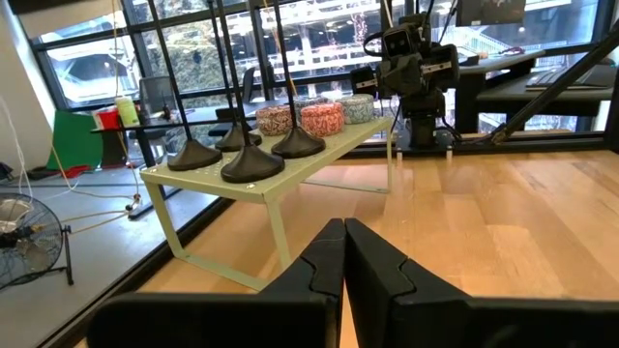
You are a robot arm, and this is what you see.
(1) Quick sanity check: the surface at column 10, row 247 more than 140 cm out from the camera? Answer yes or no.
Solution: Yes.
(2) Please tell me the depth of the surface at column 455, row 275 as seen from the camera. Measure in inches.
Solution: ~13.8 in.
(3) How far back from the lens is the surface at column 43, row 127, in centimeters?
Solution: ~419.7 cm.
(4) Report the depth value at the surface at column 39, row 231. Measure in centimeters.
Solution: ~200.4 cm.
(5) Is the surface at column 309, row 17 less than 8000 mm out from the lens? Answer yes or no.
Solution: Yes.
